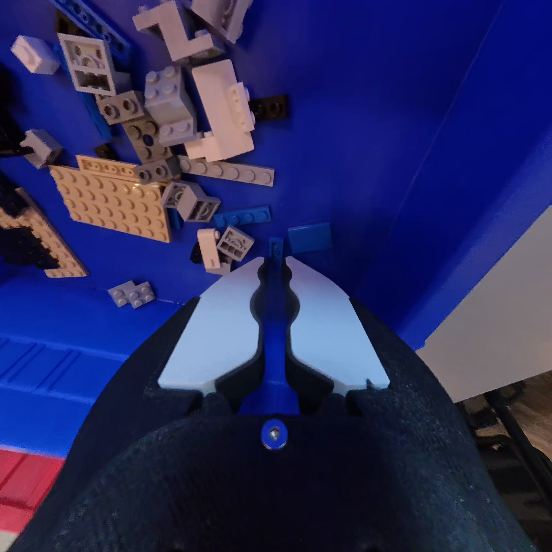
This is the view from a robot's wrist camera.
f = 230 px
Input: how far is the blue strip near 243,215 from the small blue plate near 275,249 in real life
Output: 2.7 centimetres
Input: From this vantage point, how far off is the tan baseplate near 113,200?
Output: 12.6 centimetres
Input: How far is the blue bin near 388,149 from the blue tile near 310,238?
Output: 5.5 centimetres
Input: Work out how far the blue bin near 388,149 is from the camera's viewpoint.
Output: 10.5 centimetres
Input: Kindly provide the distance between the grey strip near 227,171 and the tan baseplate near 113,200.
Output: 6.6 centimetres
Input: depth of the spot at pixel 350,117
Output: 9.9 centimetres
